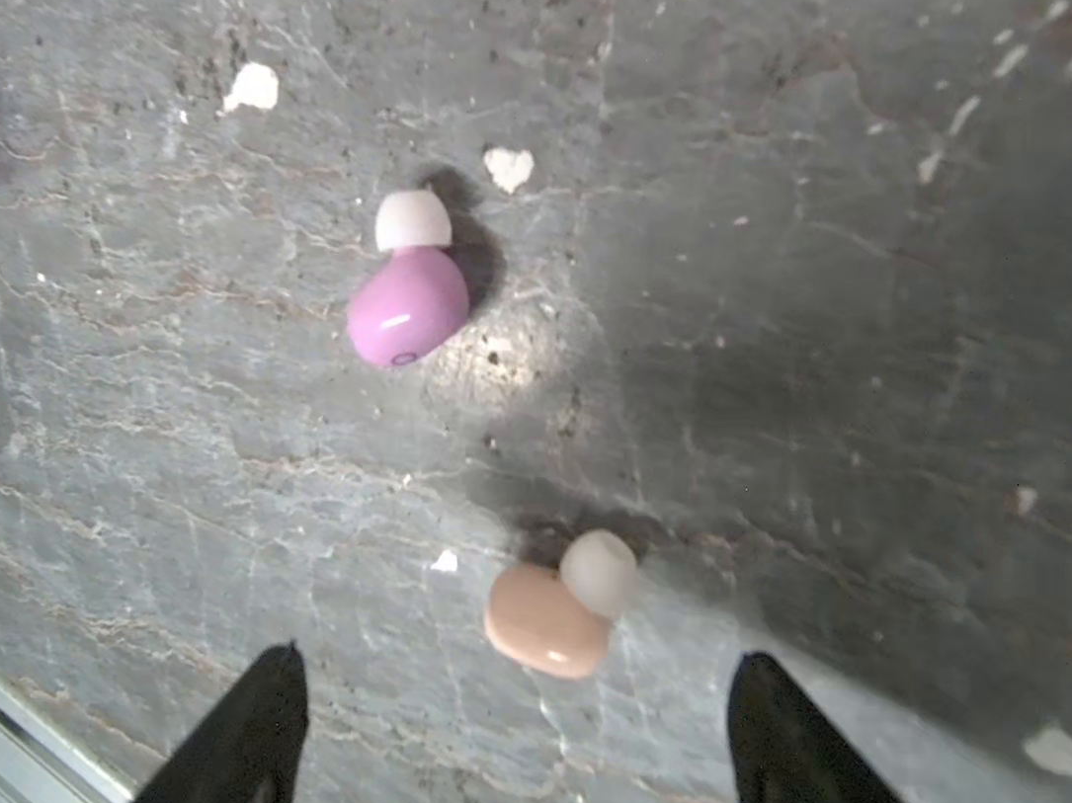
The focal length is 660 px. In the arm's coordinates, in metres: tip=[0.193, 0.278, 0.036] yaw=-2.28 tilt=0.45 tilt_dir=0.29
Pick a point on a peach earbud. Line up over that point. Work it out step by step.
Peach earbud: pixel (542, 629)
Where the gripper would land: (573, 598)
Offset right in the picture ≈ -0.005 m
Offset up in the picture ≈ -0.005 m
Picture right, in the arm's axes = (cos(yaw), sin(yaw)) = (cos(-2.28), sin(-2.28)) = (-0.651, -0.759)
Picture up, in the arm's axes = (-sin(yaw), cos(yaw)) = (0.759, -0.651)
Move = offset right × picture right + offset up × picture up = -0.005 × (-0.651, -0.759) + (-0.005) × (0.759, -0.651) = (-0.001, 0.007) m
Target = tip + move = (0.193, 0.278) + (-0.001, 0.007) = (0.192, 0.285) m
Length of the move = √((-0.001)² + 0.007²) = 0.007 m
Lined up before the move (within 0.02 m)? 0.007 < 0.02, so yes
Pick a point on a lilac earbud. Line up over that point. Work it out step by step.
Lilac earbud: pixel (407, 305)
Where the gripper would land: (573, 598)
Offset right in the picture ≈ -0.025 m
Offset up in the picture ≈ 0.047 m
Picture right, in the arm's axes = (cos(yaw), sin(yaw)) = (cos(-2.28), sin(-2.28)) = (-0.651, -0.759)
Picture up, in the arm's axes = (-sin(yaw), cos(yaw)) = (0.759, -0.651)
Move = offset right × picture right + offset up × picture up = -0.025 × (-0.651, -0.759) + 0.047 × (0.759, -0.651) = (0.052, -0.012) m
Target = tip + move = (0.193, 0.278) + (0.052, -0.012) = (0.245, 0.266) m
Length of the move = √(0.052² + (-0.012)²) = 0.053 m
Lined up before the move (within 0.02 m)? 0.053 ≥ 0.02, so no
